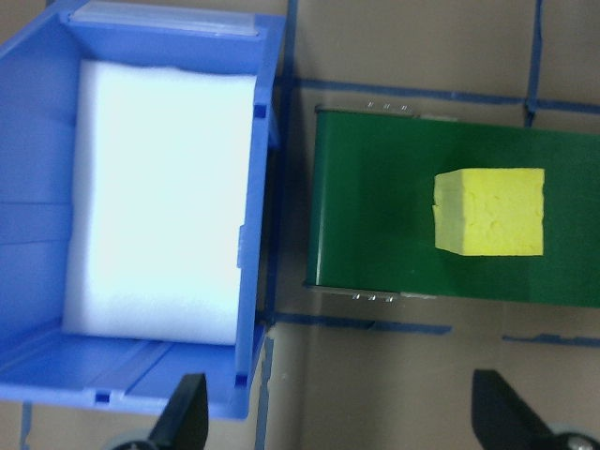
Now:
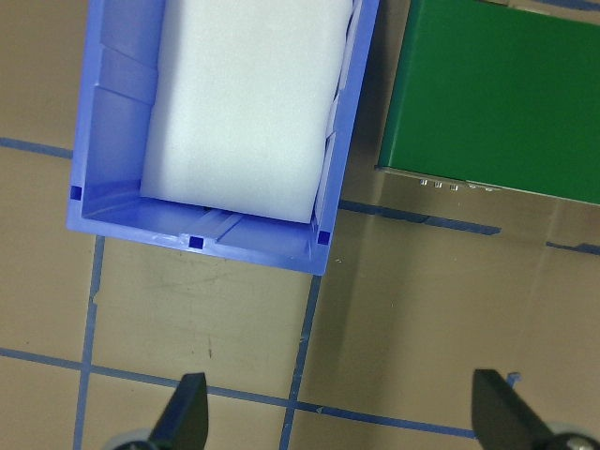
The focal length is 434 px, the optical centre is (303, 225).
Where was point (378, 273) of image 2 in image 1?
[328, 387]
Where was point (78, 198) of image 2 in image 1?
out of view
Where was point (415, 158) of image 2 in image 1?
[342, 274]
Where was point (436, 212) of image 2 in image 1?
[381, 316]
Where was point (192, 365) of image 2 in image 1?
out of view
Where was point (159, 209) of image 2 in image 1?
[81, 348]
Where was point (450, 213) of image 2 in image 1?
[396, 315]
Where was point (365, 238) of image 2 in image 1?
[310, 351]
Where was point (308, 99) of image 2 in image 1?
[230, 218]
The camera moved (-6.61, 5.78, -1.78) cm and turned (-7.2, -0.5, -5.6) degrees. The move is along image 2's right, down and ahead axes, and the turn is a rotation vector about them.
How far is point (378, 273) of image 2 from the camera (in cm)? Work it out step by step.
Match in image 1: (328, 387)
Lens distortion: small
With the camera's turn undone = (328, 387) rotated by (7.2, 0.5, 5.6) degrees = (318, 329)
Parallax in x = 318 - 378 = -60 px
Pixels from centre = 318 - 303 = 15 px
Depth = (focal length * move right - pixels from centre * move ahead) / parallax = (434 * (-6.61) - 15 * (-1.78)) / (-60) = (-2868.74 - (-26.7)) / (-60) = -2842.04 / (-60) = 47.4 cm
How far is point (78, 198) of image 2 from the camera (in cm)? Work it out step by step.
Match in image 1: out of view, so can't triangulate
Depth by eye ≈ 33.5 cm
